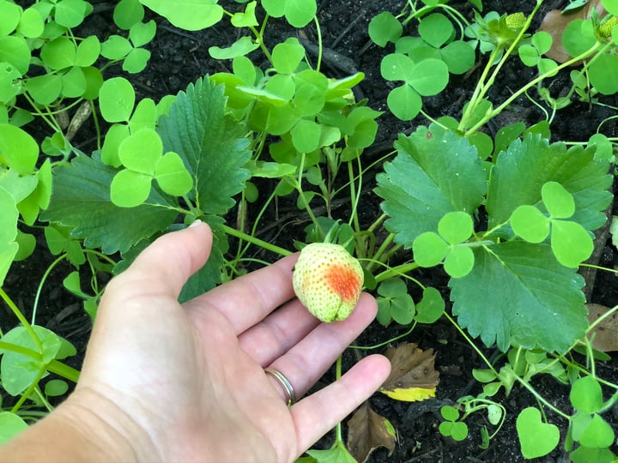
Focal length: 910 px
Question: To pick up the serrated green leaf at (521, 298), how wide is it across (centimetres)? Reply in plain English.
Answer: I'd put it at 6.3 cm.

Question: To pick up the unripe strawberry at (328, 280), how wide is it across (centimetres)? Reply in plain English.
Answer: I'd put it at 3.2 cm.

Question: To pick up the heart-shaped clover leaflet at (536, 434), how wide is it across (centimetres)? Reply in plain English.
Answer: I'd put it at 2.3 cm.

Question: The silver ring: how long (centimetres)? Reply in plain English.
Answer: Maybe 2.0 cm.

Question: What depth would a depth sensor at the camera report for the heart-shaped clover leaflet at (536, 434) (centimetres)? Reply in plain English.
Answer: Close to 42.0 cm.

